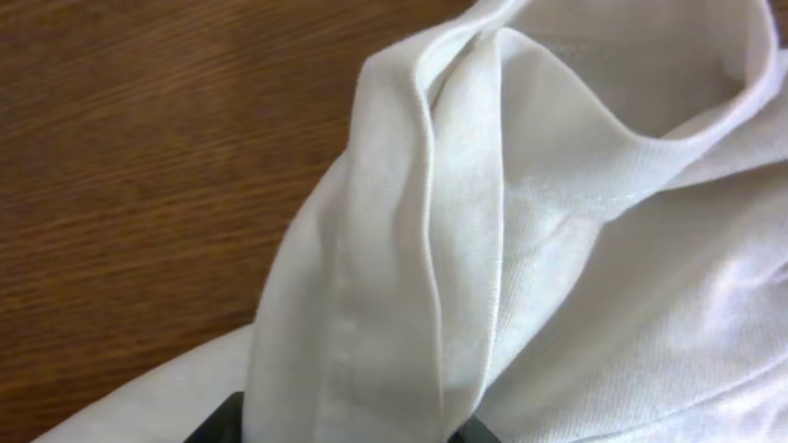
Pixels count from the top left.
Robot: what's my move to the white T-shirt @ x=549, y=271 in my own frame, on all axes? (Unit: cm)
right 4.1, up 2.5, forward 1.3
